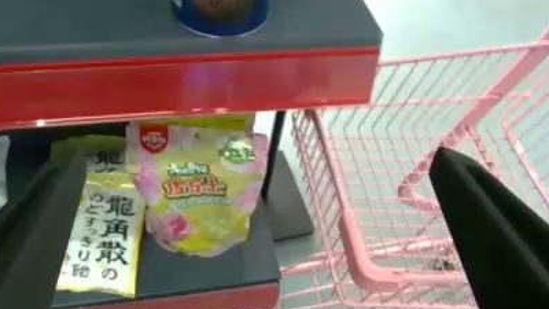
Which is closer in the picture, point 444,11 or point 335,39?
point 335,39

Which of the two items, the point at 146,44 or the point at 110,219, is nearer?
the point at 146,44

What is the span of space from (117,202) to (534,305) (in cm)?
62.4

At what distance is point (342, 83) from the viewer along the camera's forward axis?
0.320 meters

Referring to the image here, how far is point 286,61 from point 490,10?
2134 millimetres

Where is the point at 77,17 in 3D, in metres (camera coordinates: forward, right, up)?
(0.284, -0.127, 0.088)

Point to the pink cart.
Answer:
[386,206]

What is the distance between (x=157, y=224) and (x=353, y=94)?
372 millimetres

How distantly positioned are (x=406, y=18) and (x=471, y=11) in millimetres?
316

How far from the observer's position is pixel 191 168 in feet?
1.787

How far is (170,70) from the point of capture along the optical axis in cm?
28.1

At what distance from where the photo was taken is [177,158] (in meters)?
0.542

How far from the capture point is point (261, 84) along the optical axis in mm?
303

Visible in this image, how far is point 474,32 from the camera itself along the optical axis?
2.016 metres

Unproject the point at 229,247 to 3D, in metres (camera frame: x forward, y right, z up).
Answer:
(0.651, -0.065, -0.138)

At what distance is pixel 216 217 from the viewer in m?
0.589

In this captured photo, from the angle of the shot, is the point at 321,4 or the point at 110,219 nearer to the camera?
the point at 321,4

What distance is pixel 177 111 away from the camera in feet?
0.966
